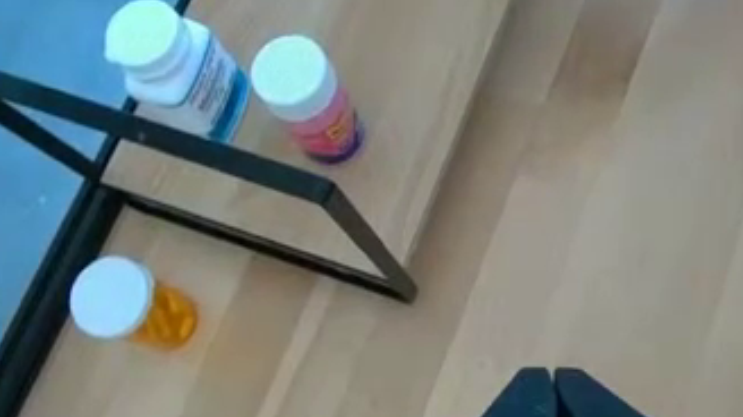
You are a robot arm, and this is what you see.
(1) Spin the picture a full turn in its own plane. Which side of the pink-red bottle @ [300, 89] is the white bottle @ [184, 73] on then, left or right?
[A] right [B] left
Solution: [B] left
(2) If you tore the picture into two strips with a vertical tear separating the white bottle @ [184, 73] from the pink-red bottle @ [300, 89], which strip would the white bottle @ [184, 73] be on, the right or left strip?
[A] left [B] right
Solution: [A] left
